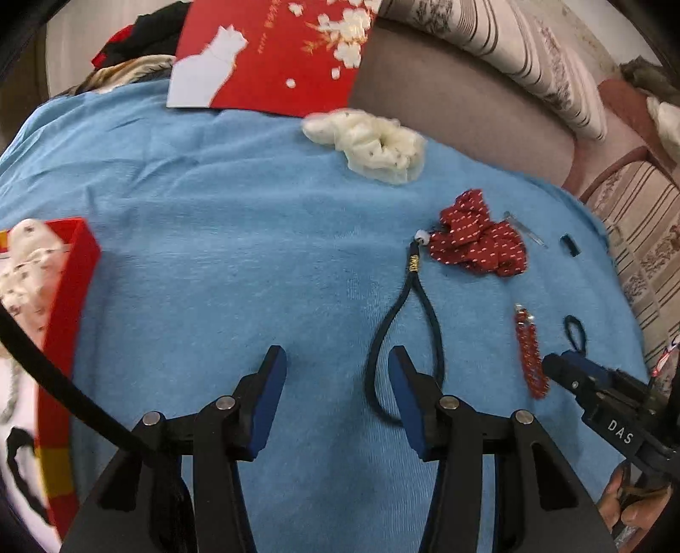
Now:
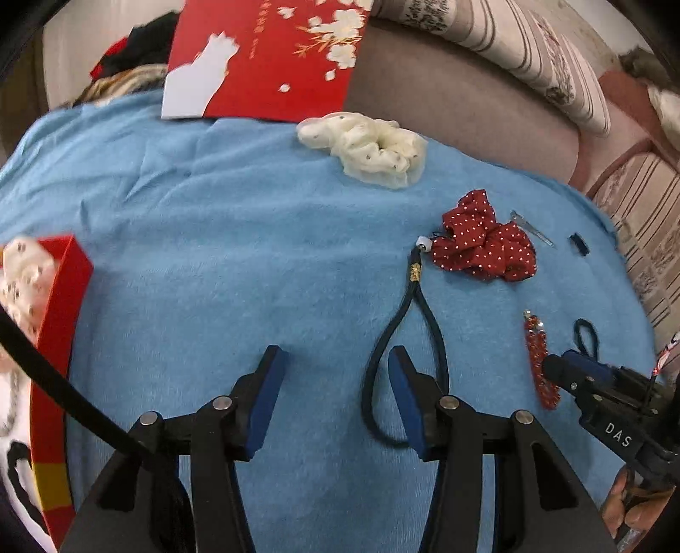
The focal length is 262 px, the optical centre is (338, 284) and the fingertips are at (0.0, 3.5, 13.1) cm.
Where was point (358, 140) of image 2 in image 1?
[363, 137]
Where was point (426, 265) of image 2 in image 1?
[423, 257]
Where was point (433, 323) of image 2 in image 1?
[431, 311]
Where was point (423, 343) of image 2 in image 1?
[420, 330]
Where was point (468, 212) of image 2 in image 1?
[465, 210]
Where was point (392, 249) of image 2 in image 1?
[393, 242]
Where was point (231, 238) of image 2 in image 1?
[238, 226]
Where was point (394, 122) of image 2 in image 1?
[396, 121]
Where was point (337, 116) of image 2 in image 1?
[343, 113]
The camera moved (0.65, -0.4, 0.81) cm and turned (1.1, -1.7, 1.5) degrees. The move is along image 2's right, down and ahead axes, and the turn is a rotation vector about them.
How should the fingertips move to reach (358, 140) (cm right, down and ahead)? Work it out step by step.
Same point in image 1: (363, 137)
Lens distortion: too large to triangulate
Depth by eye ≈ 19.9 cm
Right of the camera ≈ 1.8 cm
Down from the camera ≈ -12.4 cm
Offset = (right, down, depth) - fingertips = (1.8, -12.4, 19.9) - (0.0, 3.5, 13.1) = (1.8, -15.9, 6.8) cm
Between the fingers? no
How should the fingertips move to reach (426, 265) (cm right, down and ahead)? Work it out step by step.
Same point in image 1: (423, 257)
Lens distortion: small
With the camera's turn undone = (423, 257) rotated by (-1.1, 1.7, -1.5) degrees = (431, 259)
Parallax in y = 259 - 265 = -6 px, too small to triangulate
Depth by eye ≈ 17.5 cm
Right of the camera ≈ 6.1 cm
Down from the camera ≈ -1.4 cm
Offset = (right, down, depth) - fingertips = (6.1, -1.4, 17.5) - (0.0, 3.5, 13.1) = (6.1, -4.9, 4.4) cm
Between the fingers? no
